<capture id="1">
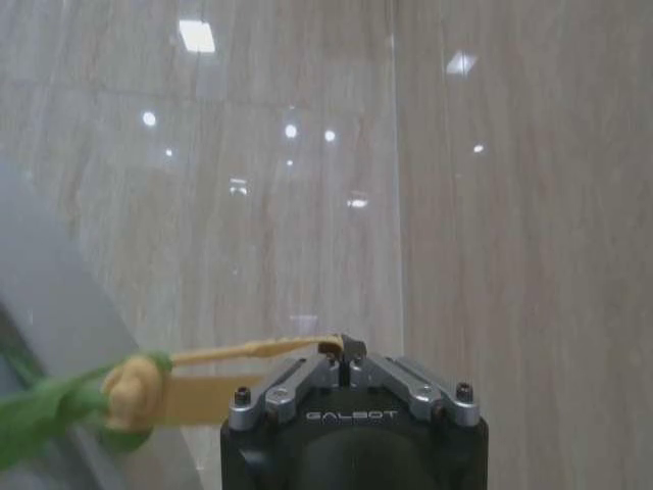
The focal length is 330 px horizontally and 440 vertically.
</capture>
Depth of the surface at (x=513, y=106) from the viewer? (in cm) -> Approximately 38.2 cm.
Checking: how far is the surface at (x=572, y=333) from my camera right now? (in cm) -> Estimated at 28.8 cm.
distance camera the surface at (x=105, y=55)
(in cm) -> The depth is 76.6 cm.
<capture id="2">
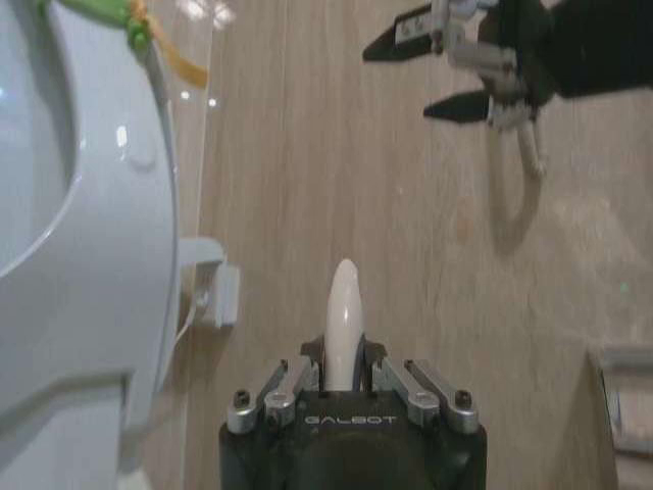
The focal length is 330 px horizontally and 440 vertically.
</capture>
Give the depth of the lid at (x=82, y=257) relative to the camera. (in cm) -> The lid at (x=82, y=257) sits about 26.6 cm away.
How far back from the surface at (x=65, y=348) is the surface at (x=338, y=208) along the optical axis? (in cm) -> The surface at (x=338, y=208) sits 33.1 cm further back.
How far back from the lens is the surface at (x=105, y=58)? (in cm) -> I'd say 32.7 cm.
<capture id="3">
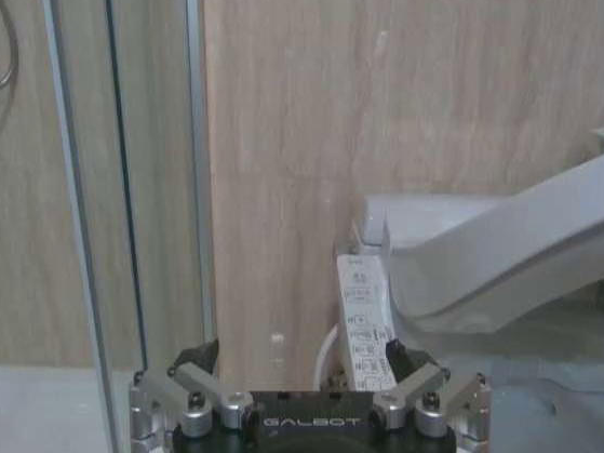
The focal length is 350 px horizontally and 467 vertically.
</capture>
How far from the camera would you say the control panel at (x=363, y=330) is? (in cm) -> 52.2 cm from the camera.
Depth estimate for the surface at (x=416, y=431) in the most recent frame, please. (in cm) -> 11.7 cm or so.
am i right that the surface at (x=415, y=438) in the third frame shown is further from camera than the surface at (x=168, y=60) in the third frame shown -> no
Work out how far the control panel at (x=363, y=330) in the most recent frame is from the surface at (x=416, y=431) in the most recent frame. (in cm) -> Around 41.4 cm.
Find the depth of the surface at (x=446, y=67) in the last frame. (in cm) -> It's about 82.9 cm away.
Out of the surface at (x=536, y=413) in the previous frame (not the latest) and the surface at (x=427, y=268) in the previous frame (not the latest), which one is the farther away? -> Probably the surface at (x=427, y=268) in the previous frame (not the latest).
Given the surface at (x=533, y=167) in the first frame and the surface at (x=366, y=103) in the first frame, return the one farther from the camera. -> I think the surface at (x=366, y=103) in the first frame.
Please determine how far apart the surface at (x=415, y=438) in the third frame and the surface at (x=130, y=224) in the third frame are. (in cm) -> Looks like 43.1 cm.
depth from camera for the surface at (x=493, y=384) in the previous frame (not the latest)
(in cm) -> It's roughly 42.5 cm from the lens.
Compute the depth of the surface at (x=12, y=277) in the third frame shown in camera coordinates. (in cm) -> It's roughly 87.8 cm from the lens.
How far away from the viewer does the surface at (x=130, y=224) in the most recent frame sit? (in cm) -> Around 45.1 cm.
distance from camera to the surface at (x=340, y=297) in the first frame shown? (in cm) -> The surface at (x=340, y=297) in the first frame shown sits about 70.5 cm away.
